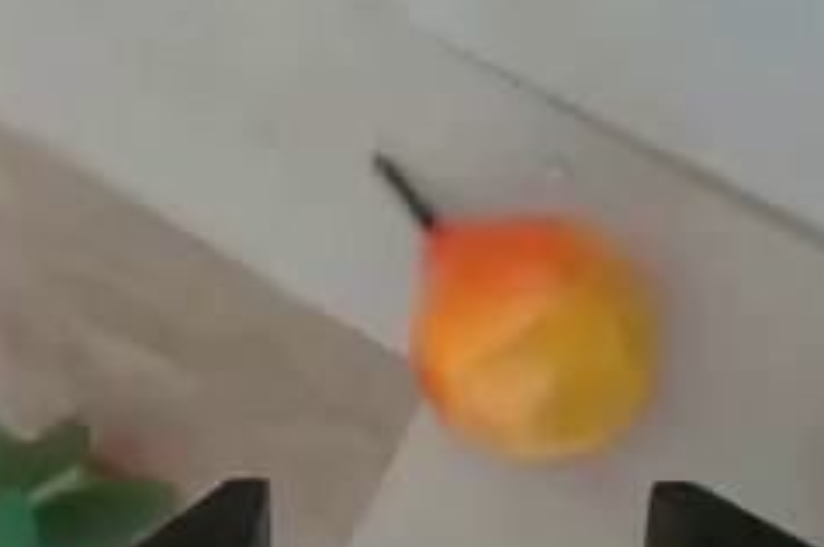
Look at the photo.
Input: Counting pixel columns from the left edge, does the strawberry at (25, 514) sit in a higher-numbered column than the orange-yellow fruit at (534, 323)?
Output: no
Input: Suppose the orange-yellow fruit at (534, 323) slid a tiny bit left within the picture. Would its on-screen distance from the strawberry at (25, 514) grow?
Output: no
